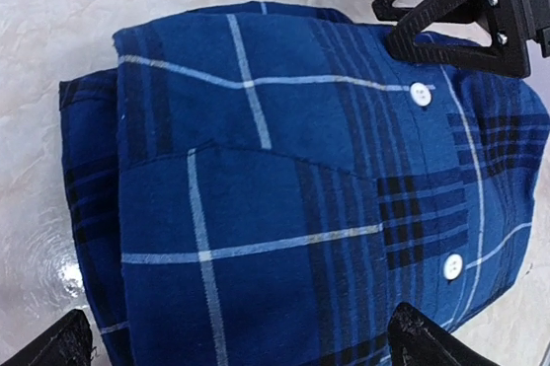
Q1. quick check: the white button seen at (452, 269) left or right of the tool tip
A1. Right.

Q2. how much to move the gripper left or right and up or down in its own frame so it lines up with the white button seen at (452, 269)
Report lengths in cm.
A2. It's 10.2 cm right and 2.1 cm down.

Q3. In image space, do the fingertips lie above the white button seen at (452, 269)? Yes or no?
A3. No.

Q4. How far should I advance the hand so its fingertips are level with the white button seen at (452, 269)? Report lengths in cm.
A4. 3.7 cm in the pointing direction.

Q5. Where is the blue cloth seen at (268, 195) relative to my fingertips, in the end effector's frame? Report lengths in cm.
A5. Go 1.0 cm right, 2.5 cm up and 3.5 cm forward.

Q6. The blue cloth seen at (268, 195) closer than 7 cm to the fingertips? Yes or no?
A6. yes

